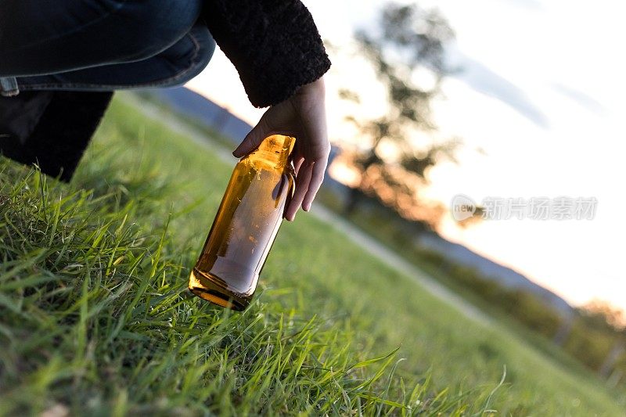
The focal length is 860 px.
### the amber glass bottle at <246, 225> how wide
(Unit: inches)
2.5

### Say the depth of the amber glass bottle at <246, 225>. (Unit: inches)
34.7

